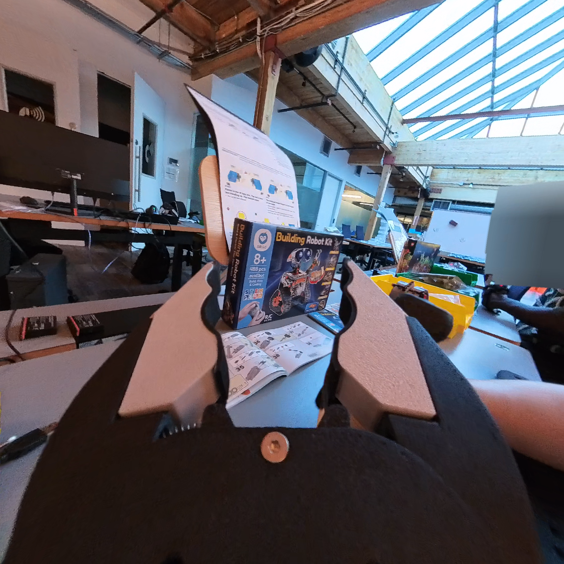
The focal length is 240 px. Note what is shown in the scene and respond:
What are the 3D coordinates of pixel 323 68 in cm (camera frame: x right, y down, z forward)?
(63.7, -324.4, 360.1)

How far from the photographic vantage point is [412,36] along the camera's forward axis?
4.004 m

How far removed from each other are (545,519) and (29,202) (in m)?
2.083

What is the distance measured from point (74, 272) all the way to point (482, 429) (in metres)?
3.258

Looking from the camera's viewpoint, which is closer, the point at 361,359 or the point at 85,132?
the point at 361,359

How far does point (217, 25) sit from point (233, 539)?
17.198 ft

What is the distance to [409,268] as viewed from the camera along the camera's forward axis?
53.38 inches

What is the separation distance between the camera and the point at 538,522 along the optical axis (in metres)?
0.217

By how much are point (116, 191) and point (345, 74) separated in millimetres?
4448

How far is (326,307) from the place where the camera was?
73.0 cm

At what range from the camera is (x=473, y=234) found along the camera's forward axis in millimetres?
3402

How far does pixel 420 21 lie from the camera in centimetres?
366.7

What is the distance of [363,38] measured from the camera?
3878 millimetres

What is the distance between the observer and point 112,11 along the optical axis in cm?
292.8

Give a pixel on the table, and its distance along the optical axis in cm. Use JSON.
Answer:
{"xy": [290, 403], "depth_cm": 32.9}

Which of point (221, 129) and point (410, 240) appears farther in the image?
point (410, 240)

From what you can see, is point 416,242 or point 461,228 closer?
point 416,242

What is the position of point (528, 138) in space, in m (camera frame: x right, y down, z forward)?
(4.714, -2.734, 4.518)
